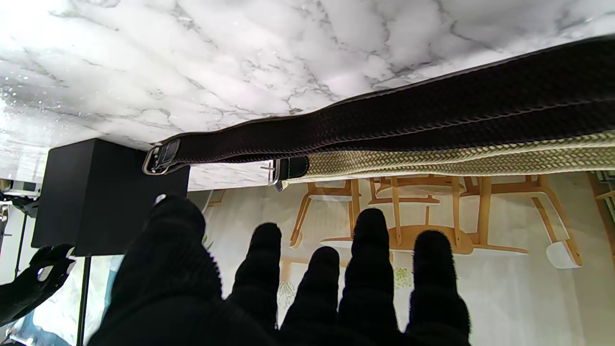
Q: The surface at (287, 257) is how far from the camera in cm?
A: 69.7 centimeters
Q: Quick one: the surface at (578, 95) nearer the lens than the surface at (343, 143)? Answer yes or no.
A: yes
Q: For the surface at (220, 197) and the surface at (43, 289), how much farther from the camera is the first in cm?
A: 64.6 centimeters
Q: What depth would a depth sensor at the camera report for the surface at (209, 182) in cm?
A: 60.6 centimeters
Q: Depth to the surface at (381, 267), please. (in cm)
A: 12.7 centimeters
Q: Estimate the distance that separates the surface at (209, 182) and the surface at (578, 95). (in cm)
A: 59.4 centimeters
